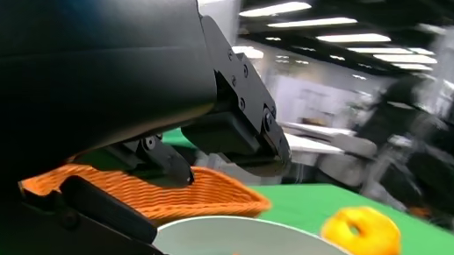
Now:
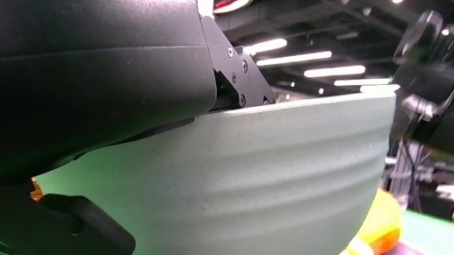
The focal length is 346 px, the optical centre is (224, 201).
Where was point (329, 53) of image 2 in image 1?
[351, 19]
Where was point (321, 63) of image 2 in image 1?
[342, 28]
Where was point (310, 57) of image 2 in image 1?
[331, 21]
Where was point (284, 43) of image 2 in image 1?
[307, 5]
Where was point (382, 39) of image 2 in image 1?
[408, 6]
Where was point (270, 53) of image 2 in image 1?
[289, 15]
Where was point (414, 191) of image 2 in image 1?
hidden
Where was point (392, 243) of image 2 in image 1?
out of view
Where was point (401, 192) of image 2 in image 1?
hidden
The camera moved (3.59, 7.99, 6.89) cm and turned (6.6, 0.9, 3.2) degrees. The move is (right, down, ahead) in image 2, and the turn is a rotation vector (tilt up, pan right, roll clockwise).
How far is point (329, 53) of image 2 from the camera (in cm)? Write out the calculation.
Same point in image 1: (351, 19)
Lens distortion: small
Corrected for the turn = (351, 19) rotated by (-6.6, -0.9, -3.2) degrees = (330, 62)
Shift in y = 62 - 53 = 9 px, too small to triangulate
Depth by eye ≈ 515.0 cm
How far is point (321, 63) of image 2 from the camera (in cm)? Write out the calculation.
Same point in image 1: (342, 28)
Lens distortion: small
Corrected for the turn = (342, 28) rotated by (-6.6, -0.9, -3.2) degrees = (322, 70)
Shift in y = 70 - 63 = 7 px, too small to triangulate
Depth by eye ≈ 529.3 cm
